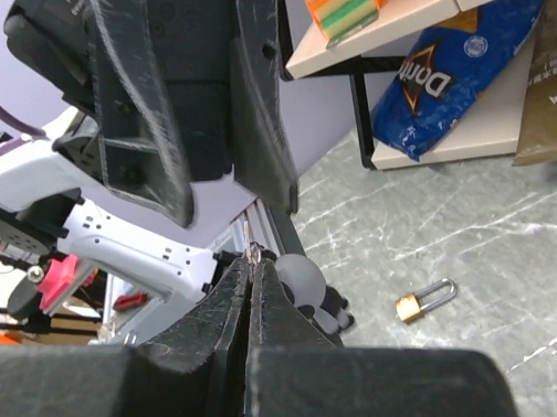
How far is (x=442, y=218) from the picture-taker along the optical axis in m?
0.568

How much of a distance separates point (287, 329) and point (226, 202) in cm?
82.7

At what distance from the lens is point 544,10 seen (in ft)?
1.918

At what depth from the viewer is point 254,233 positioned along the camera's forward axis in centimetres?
85.0

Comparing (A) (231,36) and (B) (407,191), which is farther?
(B) (407,191)

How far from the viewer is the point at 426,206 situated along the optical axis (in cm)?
59.8

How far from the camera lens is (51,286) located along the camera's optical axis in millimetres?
1409

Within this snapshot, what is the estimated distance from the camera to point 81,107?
0.297 m

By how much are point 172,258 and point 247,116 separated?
40.8cm

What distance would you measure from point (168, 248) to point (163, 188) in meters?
0.411

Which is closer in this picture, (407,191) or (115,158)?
(115,158)

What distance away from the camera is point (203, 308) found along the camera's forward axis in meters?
0.098

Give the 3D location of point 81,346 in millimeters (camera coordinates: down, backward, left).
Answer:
(11, -34, 16)

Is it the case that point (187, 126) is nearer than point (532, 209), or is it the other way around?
point (187, 126)

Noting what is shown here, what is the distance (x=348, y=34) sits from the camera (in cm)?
49.8

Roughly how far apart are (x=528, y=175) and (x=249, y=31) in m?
0.448

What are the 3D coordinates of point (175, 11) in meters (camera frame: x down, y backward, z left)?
(-0.089, -0.195, 0.047)

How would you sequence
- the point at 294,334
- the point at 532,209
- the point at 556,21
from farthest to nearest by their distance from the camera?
the point at 556,21
the point at 532,209
the point at 294,334

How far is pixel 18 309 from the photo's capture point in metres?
1.665

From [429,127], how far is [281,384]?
2.027ft

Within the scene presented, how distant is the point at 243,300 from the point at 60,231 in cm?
48.0

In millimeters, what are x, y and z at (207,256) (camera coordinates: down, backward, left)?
(66, -593, 98)

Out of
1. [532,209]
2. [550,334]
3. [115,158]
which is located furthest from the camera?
[532,209]
